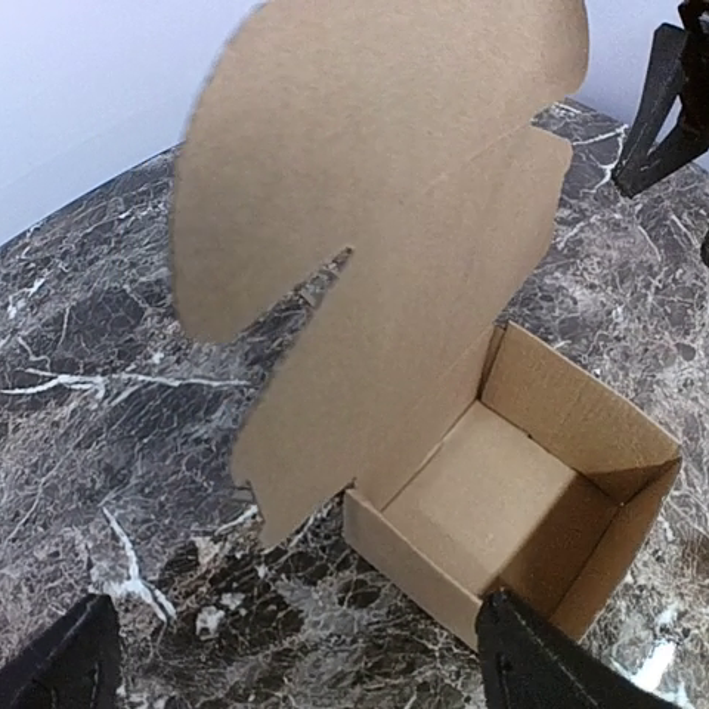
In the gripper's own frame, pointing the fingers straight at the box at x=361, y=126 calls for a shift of 1.0 centimetres right and 9.1 centimetres up.
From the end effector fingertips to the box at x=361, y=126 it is 9.8 centimetres.
